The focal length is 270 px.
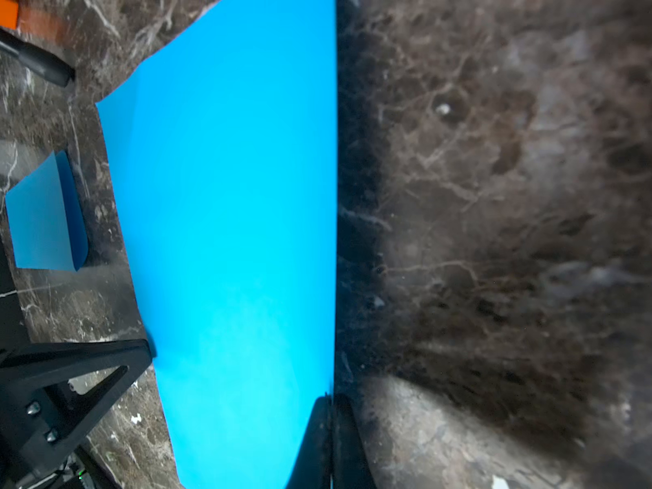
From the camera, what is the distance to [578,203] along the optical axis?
0.224 ft

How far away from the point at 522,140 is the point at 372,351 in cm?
8.1

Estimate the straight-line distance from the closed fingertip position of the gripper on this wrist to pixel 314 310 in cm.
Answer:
3.6

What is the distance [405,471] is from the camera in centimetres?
10.8

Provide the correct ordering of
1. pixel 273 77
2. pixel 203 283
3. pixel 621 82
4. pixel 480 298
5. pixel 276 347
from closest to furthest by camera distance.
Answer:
1. pixel 621 82
2. pixel 480 298
3. pixel 273 77
4. pixel 276 347
5. pixel 203 283

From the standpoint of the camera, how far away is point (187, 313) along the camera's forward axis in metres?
0.172

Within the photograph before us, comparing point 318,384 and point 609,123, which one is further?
point 318,384

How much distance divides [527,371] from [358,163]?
0.080 m

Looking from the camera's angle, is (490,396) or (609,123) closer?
(609,123)

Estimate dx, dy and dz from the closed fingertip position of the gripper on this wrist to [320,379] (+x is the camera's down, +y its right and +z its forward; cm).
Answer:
(0.4, -0.4, 2.8)

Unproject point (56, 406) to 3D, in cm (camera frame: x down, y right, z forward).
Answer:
(9.5, -16.9, 17.0)

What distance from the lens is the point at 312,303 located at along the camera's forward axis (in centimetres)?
11.8

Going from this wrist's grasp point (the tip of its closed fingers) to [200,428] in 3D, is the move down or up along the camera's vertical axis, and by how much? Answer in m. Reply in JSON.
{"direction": "down", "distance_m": 0.069}

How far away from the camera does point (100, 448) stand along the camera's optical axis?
0.368 meters

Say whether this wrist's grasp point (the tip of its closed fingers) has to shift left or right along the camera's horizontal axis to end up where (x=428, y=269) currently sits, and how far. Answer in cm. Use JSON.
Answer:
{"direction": "right", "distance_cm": 3.3}

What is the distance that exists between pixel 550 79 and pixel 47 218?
40.8cm

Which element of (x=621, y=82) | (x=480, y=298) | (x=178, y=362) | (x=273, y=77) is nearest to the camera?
(x=621, y=82)

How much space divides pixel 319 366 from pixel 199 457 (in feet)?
0.514

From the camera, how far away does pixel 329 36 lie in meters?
0.094

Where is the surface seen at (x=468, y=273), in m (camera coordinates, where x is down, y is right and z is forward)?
(0.008, 0.044, 0.084)

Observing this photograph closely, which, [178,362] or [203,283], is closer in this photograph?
[203,283]

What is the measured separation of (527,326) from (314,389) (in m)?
0.089

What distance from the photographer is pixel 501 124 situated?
74 mm

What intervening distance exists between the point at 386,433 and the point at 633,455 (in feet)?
0.236

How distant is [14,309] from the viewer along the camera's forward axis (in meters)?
0.546

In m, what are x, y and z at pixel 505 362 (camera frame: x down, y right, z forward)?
(0.034, 0.055, 0.082)

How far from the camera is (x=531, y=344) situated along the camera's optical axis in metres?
0.078
